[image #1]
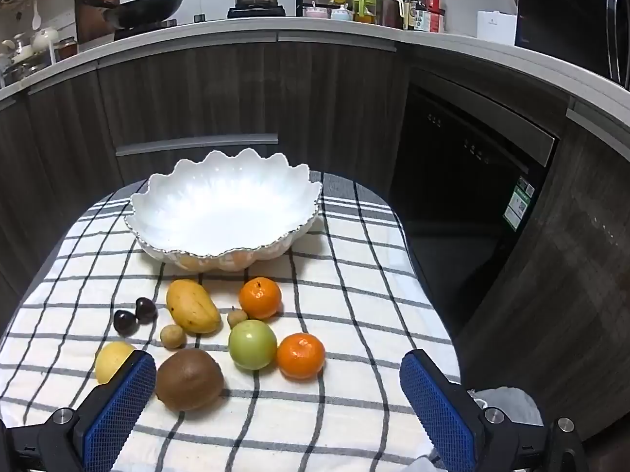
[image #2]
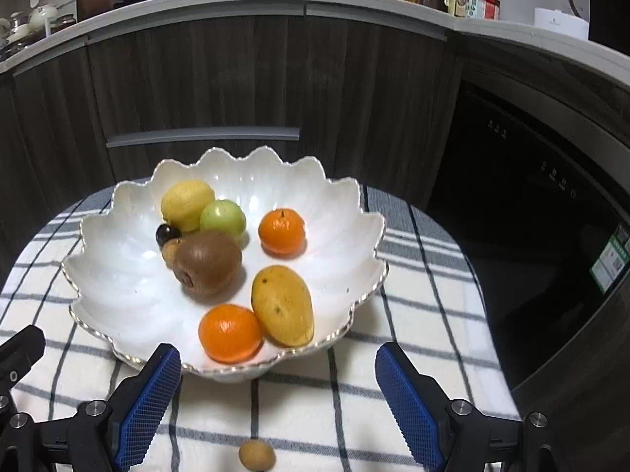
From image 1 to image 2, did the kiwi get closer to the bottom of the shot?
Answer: no
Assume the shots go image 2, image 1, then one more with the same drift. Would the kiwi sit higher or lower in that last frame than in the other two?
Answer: lower
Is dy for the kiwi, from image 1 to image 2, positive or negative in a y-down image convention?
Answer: negative
